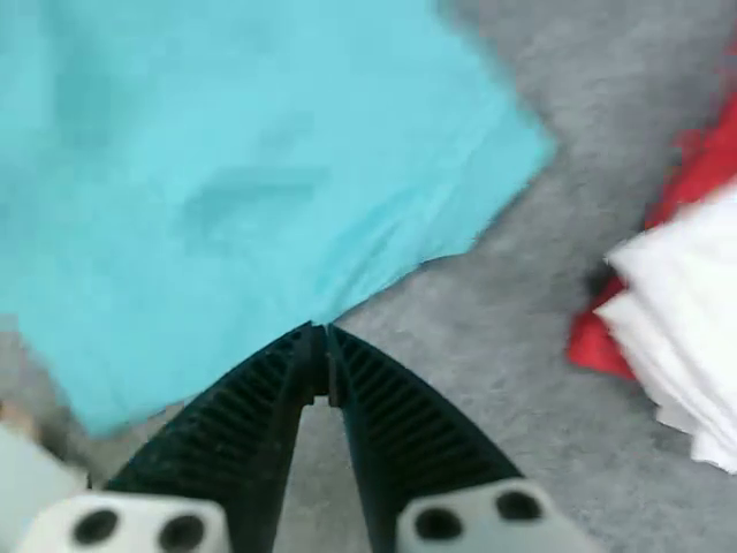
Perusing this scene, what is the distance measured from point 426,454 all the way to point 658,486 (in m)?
0.255

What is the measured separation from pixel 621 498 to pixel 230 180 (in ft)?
0.851

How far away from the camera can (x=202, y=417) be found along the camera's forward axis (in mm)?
98

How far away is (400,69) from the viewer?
18.4 cm

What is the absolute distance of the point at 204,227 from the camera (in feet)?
0.662

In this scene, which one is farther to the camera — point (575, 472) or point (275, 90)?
point (575, 472)

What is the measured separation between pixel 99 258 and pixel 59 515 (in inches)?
5.86

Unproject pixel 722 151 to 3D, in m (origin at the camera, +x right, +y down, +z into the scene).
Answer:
(0.127, -0.042, 0.185)

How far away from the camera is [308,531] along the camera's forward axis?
0.267 meters

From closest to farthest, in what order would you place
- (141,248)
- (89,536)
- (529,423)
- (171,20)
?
(89,536), (171,20), (141,248), (529,423)

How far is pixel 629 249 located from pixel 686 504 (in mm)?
187

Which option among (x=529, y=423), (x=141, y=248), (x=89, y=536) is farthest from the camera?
(x=529, y=423)

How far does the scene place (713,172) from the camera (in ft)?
0.612

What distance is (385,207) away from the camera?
198 millimetres

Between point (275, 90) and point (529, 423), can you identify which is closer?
point (275, 90)

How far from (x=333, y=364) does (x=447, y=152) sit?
0.101 m

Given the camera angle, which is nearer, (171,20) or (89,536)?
(89,536)

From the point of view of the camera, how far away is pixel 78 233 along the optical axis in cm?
19.9

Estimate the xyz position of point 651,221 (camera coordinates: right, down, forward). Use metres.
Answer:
(0.111, -0.018, 0.201)

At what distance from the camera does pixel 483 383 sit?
24.2 centimetres

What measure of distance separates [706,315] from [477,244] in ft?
0.276

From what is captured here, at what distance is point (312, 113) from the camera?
18.8 cm

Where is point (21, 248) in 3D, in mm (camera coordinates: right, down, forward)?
(-130, -8, 200)
